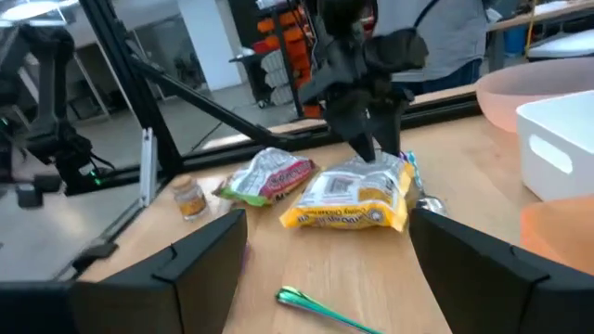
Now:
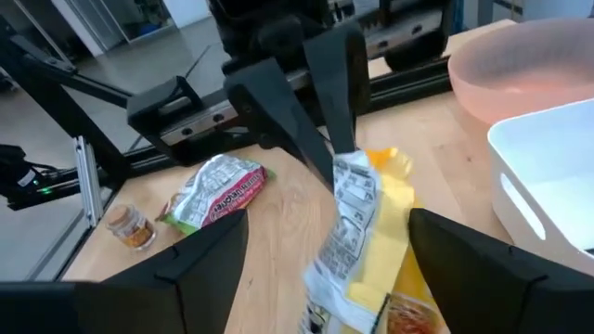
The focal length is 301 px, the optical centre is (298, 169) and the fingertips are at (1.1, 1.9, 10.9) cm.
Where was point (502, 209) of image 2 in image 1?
[529, 171]
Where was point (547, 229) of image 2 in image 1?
[575, 160]
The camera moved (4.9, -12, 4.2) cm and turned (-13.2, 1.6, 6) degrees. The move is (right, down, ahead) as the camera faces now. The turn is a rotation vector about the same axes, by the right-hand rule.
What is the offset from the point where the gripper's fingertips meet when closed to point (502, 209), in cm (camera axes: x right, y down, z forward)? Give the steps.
In image 1: (529, 171)
Lens distortion: small
With the camera's turn undone = (529, 171) rotated by (13.2, -1.6, -6) degrees = (519, 77)
Parallax in y = 77 - 209 = -132 px
Pixels from centre = 77 - 169 = -92 px
Depth = (focal length * move down - pixels from centre * move ahead) / parallax = (301 * (-12) - (-92) * 4.2) / (-132) = (-3612 - (-386.4)) / (-132) = -3225.6 / (-132) = 24.4 cm
Right of the camera ≈ 16.7 cm
Down from the camera ≈ 3.3 cm
Offset = (right, down, depth) - fingertips = (16.7, 3.3, 24.4) - (1.1, 1.9, 10.9) = (15.6, 1.4, 13.5) cm
Between the fingers? no
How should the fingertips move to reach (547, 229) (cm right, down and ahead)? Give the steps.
In image 1: (575, 160)
Lens distortion: small
With the camera's turn undone = (575, 160) rotated by (13.2, -1.6, -6) degrees = (566, 60)
Parallax in y = 60 - 229 = -169 px
Pixels from centre = 60 - 169 = -109 px
Depth = (focal length * move down - pixels from centre * move ahead) / parallax = (301 * (-12) - (-109) * 4.2) / (-169) = (-3612 - (-457.8)) / (-169) = -3154.2 / (-169) = 18.7 cm
Right of the camera ≈ 15.7 cm
Down from the camera ≈ 3.8 cm
Offset = (right, down, depth) - fingertips = (15.7, 3.8, 18.7) - (1.1, 1.9, 10.9) = (14.6, 1.9, 7.8) cm
Between the fingers? no
